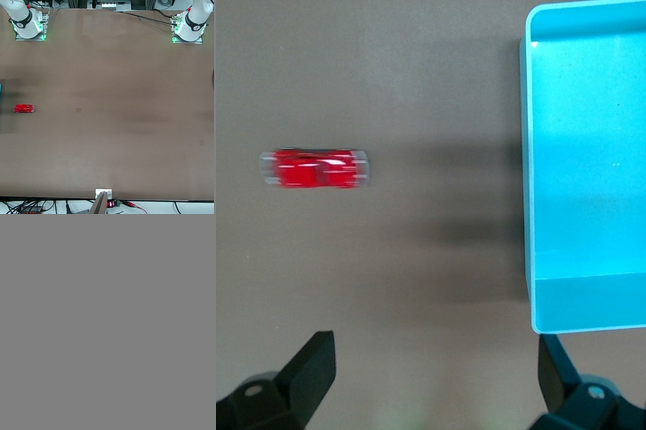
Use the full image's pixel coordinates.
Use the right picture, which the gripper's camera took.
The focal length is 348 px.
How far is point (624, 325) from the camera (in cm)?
37.5
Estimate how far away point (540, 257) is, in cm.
45.8
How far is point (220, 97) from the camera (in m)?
0.39
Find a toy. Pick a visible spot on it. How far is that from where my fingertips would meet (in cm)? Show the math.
Where the fingertips would meet: pixel (439, 342), depth ≈ 16.4 cm
Toy: pixel (316, 169), depth ≈ 40.9 cm
Ahead = object depth - fingertip depth = 40.9 - 16.4 = 24.5 cm
Right of the fingertips ≈ -16.3 cm
Down from the fingertips ≈ -11.5 cm
Straight-line distance = sqrt(ahead^2 + right^2 + down^2) = sqrt(24.5^2 + (-16.3)^2 + (-11.5)^2) = 31.6 cm
